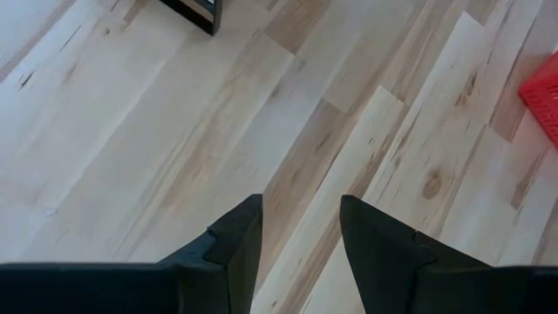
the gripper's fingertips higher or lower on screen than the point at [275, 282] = higher
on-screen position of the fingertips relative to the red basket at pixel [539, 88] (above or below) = below
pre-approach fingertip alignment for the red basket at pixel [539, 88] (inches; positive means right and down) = [+11.0, -0.9]
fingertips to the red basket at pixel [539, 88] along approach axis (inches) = 9.0
